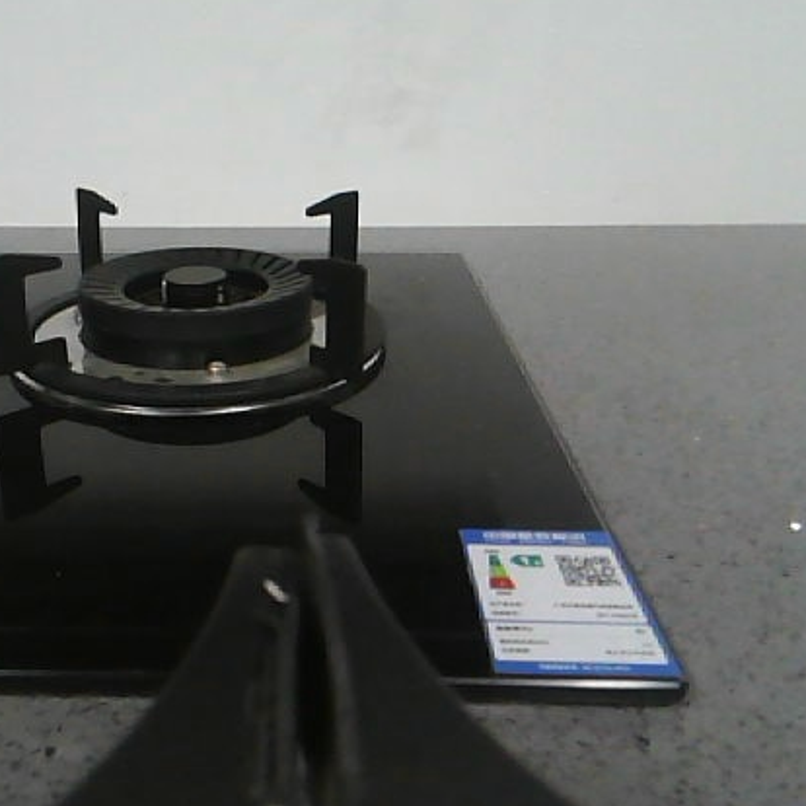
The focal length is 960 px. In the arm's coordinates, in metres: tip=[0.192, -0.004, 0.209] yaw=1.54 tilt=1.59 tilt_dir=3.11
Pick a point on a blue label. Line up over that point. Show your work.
Blue label: at (563, 602)
Spot straight below the gripper: below the picture
Offset right in the picture ≈ 0.070 m
Offset up in the picture ≈ 0.127 m
Picture right, in the arm's axes = (cos(yaw), sin(yaw)) = (cos(1.54), sin(1.54)) = (0.031, 1.000)
Picture up, in the arm's axes = (-sin(yaw), cos(yaw)) = (-1.000, 0.031)
Move = offset right × picture right + offset up × picture up = 0.070 × (0.031, 1.000) + 0.127 × (-1.000, 0.031) = (-0.125, 0.074) m
Target = tip + move = (0.192, -0.004) + (-0.125, 0.074) = (0.067, 0.070) m
Distance to move = √((-0.125)² + 0.074²) = 0.145 m
Lined up to begin with (within 0.02 m)? 0.145 ≥ 0.02, so no
